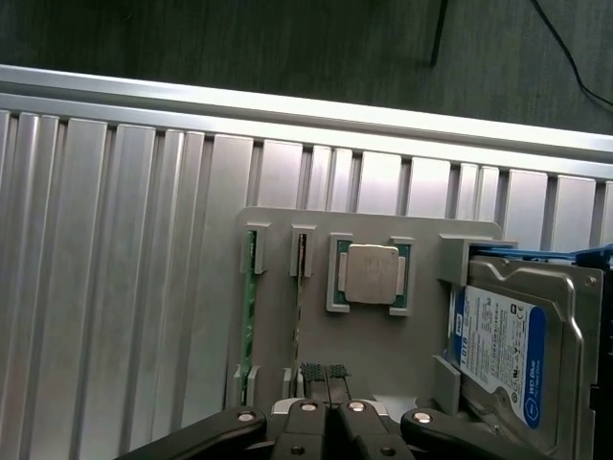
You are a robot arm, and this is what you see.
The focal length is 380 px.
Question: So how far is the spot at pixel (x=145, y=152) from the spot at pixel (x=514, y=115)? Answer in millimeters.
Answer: That's roughly 1206 mm.

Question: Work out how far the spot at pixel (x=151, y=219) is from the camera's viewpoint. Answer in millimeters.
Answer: 300 mm.

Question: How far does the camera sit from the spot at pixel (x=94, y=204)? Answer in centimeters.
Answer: 29.9 cm from the camera.

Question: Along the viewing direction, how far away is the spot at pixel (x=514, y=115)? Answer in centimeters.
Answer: 116.7 cm from the camera.

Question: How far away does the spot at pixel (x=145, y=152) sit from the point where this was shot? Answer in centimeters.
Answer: I'd say 30.0 cm.

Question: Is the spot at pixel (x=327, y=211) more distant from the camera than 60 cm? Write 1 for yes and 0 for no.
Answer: 0

